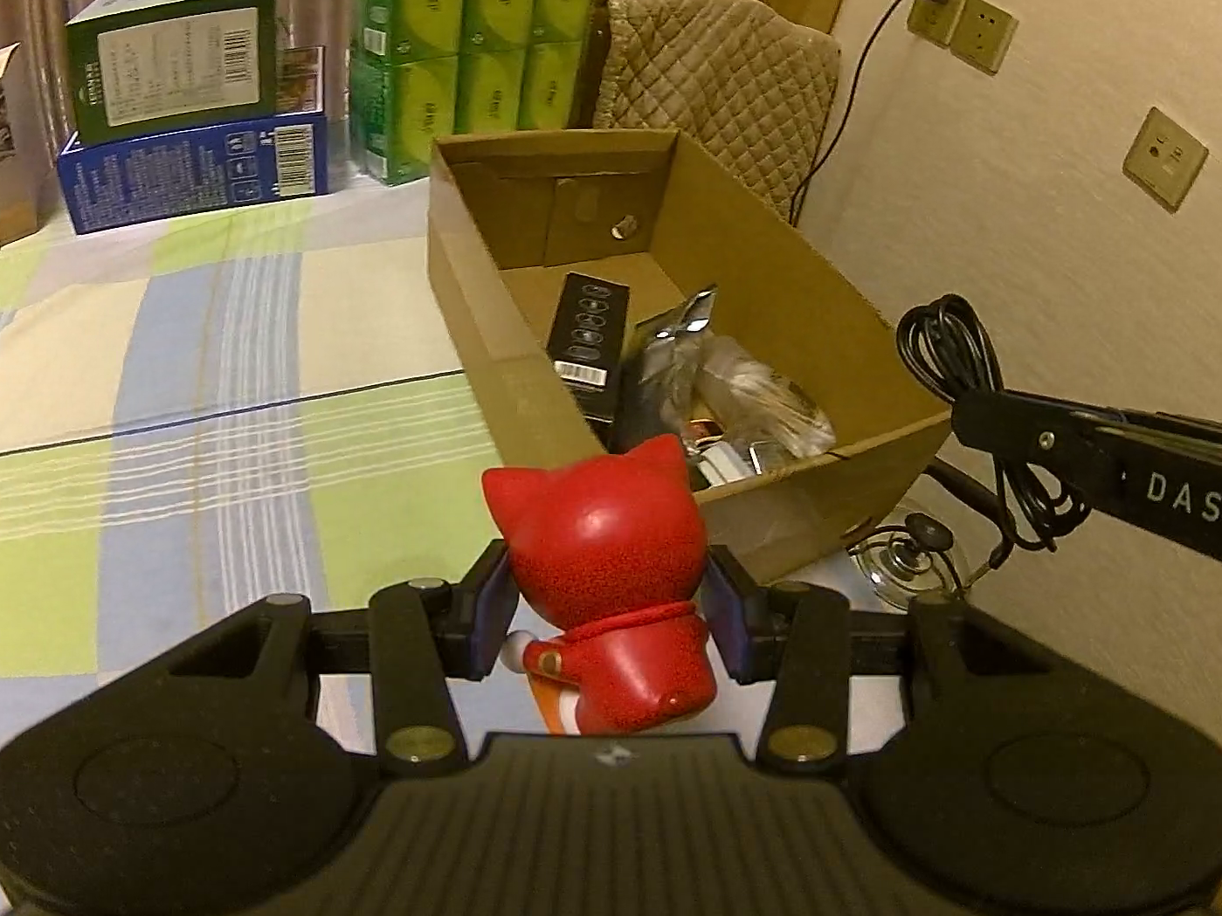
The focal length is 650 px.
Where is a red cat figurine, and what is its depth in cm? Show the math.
Location: (608, 538)
Edges: (532, 607), (702, 570)
Apparent size = sqrt((702 - 532)^2 + (607 - 570)^2) = 174 px
Real size ≈ 3.8 cm
Distance = focal length * real size / apparent size = 650 * 3.8 / 174 = 14.2 cm
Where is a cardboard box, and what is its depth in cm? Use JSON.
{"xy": [525, 210], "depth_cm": 50.5}
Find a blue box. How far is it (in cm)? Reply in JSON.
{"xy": [253, 159], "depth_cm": 51.1}
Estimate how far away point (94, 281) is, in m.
0.432
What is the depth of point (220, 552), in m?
0.320
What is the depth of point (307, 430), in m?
0.393
